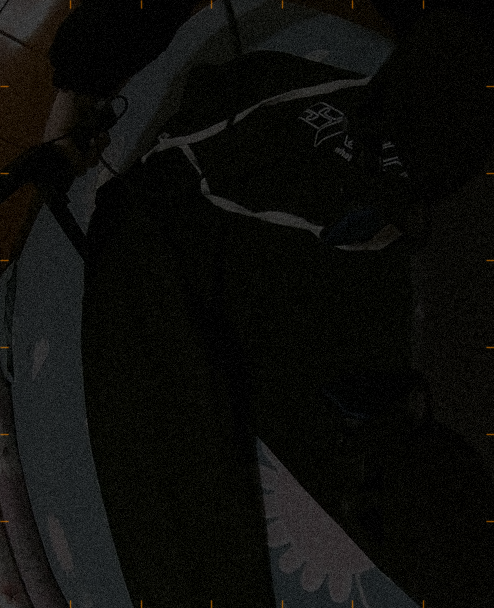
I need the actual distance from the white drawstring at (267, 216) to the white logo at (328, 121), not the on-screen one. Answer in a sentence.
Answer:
The distance of the white drawstring at (267, 216) from the white logo at (328, 121) is about 8.6 centimetres.
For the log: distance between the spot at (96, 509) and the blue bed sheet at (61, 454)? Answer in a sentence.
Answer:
The direct distance between the spot at (96, 509) and the blue bed sheet at (61, 454) works out to 13.6 centimetres.
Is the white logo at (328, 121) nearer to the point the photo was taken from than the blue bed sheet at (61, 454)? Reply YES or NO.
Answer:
YES
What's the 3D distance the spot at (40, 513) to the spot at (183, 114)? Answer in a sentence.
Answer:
Between the spot at (40, 513) and the spot at (183, 114), the distance is 85.5 centimetres.
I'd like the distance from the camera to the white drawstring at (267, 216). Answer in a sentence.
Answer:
The distance between the lens and the white drawstring at (267, 216) is 22.4 centimetres.
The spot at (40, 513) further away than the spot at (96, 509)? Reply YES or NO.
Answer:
YES
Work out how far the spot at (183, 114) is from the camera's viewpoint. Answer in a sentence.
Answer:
The z-distance from the camera to the spot at (183, 114) is 32.0 centimetres.
